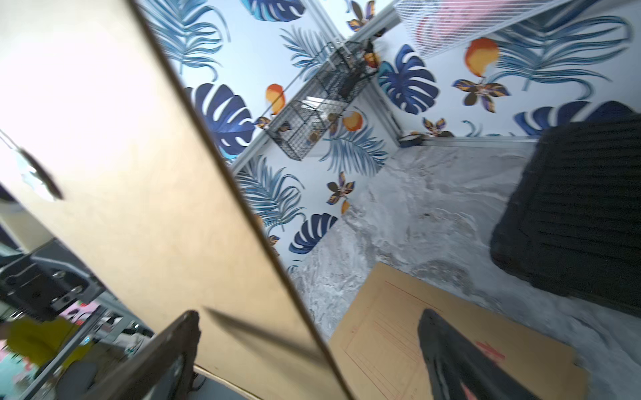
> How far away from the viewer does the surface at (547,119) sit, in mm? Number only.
488
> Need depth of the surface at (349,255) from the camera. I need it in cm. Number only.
68.2
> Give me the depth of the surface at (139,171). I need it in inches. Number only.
2.7
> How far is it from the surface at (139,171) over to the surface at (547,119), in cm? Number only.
72.3
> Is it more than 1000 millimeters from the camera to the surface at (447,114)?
no
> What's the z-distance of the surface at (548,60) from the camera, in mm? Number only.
414
